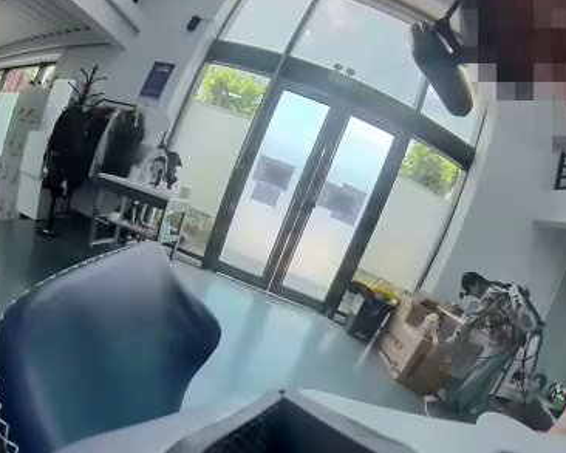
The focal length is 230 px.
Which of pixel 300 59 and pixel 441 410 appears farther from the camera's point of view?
pixel 300 59

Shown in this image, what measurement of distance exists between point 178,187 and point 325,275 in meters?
2.147

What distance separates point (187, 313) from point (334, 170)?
2674 millimetres

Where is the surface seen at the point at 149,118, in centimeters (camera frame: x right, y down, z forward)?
(-144.4, -124.2, 234.3)

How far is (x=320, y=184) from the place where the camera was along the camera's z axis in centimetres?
277.9

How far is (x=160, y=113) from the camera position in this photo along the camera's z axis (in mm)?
2360

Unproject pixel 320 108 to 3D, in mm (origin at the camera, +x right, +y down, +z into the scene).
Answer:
(449, -1436, 2766)

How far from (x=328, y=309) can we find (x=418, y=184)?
1.942 metres

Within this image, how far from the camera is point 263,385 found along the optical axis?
1.216m

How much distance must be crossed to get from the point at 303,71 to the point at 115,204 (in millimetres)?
2630

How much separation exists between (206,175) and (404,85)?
108.88 inches

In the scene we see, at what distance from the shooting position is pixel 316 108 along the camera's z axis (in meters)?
2.769

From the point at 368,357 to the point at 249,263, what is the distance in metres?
1.746

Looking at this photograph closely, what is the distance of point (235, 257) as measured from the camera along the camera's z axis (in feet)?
9.273

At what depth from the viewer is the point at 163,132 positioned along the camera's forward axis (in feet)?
7.705

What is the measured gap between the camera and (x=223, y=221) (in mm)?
2803

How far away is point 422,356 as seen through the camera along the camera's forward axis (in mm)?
1726

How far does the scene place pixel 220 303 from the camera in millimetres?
2064

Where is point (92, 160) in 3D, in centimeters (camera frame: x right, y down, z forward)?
(-199.7, -79.1, 209.8)

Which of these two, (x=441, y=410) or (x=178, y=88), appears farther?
(x=178, y=88)

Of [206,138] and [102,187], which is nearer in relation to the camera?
[102,187]
